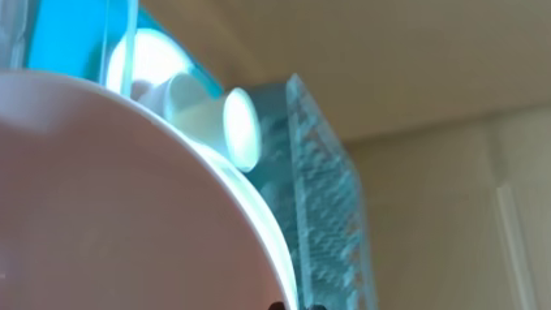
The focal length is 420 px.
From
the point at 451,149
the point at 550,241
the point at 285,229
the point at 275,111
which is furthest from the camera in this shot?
the point at 451,149

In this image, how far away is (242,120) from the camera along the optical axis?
41.3 cm

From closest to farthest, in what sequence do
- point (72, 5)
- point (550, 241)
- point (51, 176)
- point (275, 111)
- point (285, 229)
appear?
1. point (51, 176)
2. point (72, 5)
3. point (285, 229)
4. point (275, 111)
5. point (550, 241)

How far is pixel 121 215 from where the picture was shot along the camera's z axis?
133 mm

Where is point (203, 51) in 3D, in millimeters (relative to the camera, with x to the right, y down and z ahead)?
(-95, -139, 583)

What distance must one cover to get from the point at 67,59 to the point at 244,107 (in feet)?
0.511

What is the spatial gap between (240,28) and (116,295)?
65.5 centimetres

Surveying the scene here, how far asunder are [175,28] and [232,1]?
0.190m

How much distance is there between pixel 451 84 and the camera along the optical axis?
93.8 centimetres

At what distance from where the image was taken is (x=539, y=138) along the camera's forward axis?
3.474ft

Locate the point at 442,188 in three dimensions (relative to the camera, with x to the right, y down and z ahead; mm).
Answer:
(453, 90, 1121)

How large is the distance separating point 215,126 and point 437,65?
64.3cm

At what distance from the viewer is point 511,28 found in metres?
0.764

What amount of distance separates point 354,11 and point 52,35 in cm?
50.7

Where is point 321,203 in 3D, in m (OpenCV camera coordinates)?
(0.082, 0.087, 0.747)

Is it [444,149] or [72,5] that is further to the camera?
[444,149]

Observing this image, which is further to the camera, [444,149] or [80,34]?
[444,149]

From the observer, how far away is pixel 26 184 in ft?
0.432

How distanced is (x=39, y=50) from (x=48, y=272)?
0.227 m

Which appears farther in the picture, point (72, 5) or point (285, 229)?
point (285, 229)

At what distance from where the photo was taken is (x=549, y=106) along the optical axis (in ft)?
3.518

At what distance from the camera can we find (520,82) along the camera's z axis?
37.12 inches

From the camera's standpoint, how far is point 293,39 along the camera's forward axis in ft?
2.539
